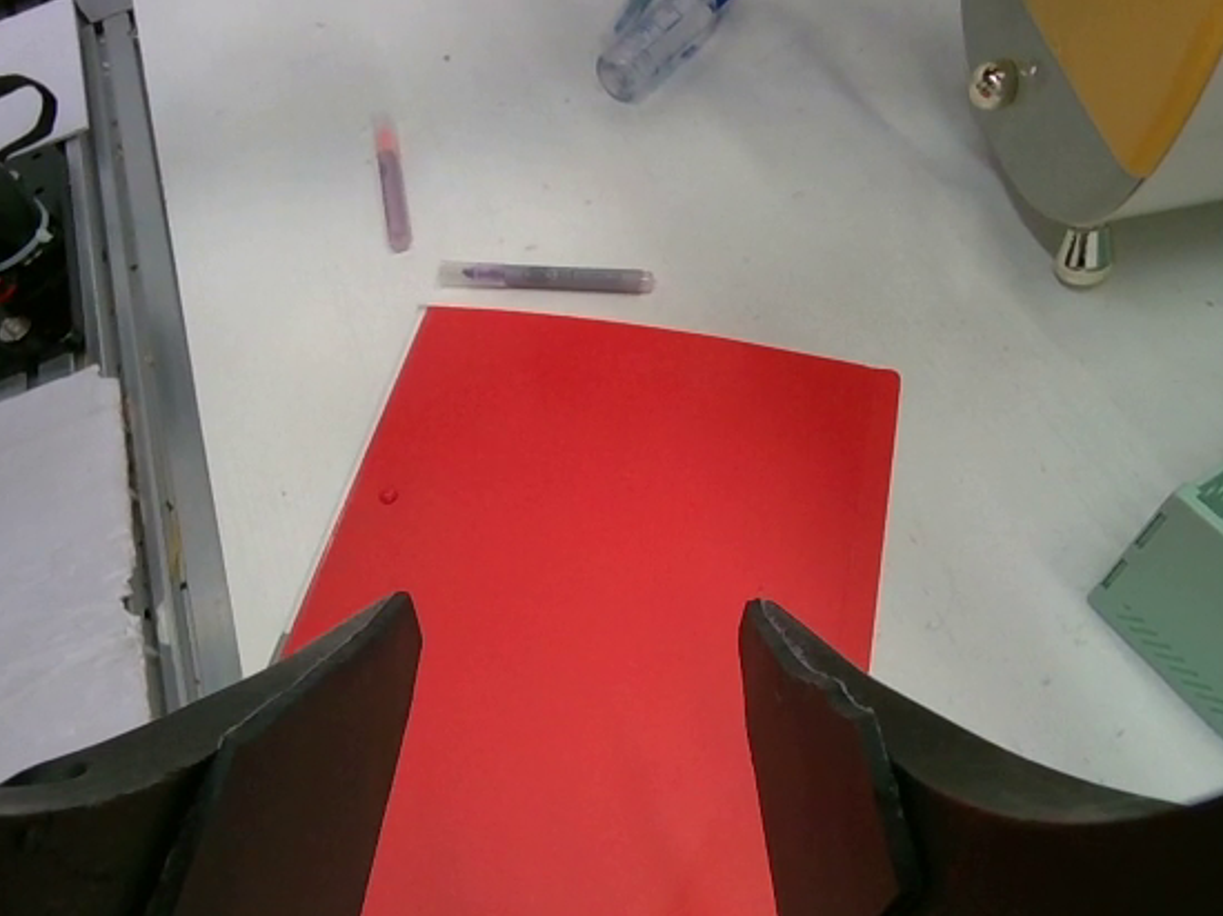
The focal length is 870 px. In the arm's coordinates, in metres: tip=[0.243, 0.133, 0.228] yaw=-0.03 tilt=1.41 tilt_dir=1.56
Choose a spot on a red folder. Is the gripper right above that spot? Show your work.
Red folder: pixel (581, 490)
Going straight down, the gripper lands at: (664, 841)
Gap right in the image ≈ -0.034 m
Gap up in the image ≈ 0.153 m
Image right, in the arm's axes = (cos(yaw), sin(yaw)) = (cos(-0.03), sin(-0.03)) = (1.000, -0.030)
Image up, in the arm's axes = (-sin(yaw), cos(yaw)) = (0.030, 1.000)
Move = gap right × image right + gap up × image up = -0.034 × (1.000, -0.030) + 0.153 × (0.030, 1.000) = (-0.029, 0.154) m
Goal = tip + move = (0.243, 0.133) + (-0.029, 0.154) = (0.214, 0.287) m
Length of the move = √((-0.029)² + 0.154²) = 0.157 m
Lined up (within 0.02 m)? 0.157 ≥ 0.02, so no
